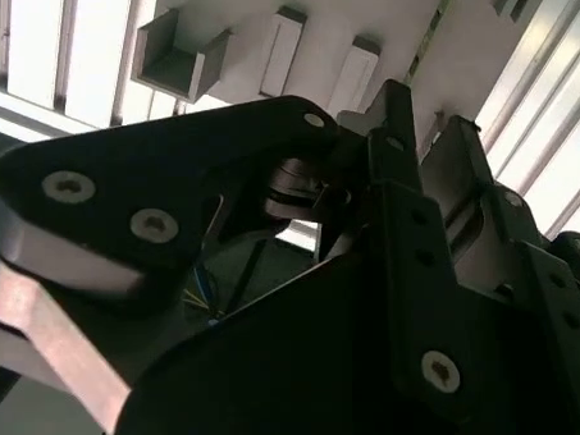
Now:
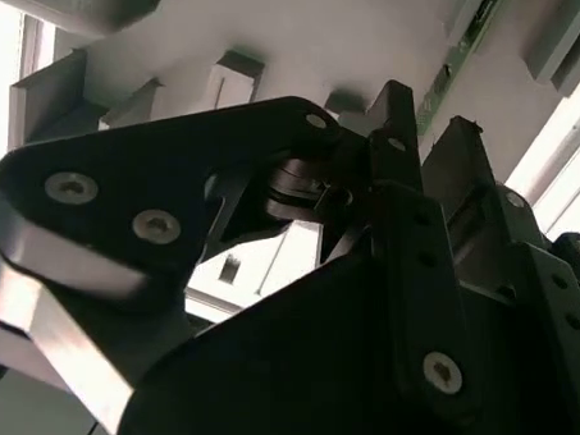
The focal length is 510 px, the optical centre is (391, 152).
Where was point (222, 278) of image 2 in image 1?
hidden
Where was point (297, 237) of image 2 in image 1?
hidden
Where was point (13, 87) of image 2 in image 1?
[139, 31]
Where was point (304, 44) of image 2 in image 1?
out of view
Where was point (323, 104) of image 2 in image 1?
[350, 44]
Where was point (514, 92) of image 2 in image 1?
[487, 30]
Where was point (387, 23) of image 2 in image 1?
out of view
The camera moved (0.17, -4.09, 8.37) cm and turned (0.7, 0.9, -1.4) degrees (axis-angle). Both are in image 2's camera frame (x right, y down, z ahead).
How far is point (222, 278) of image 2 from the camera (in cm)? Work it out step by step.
In image 1: hidden, so can't triangulate
Depth ≈ 29.2 cm
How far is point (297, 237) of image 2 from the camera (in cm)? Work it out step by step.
In image 1: hidden, so can't triangulate
Depth ≈ 27.2 cm
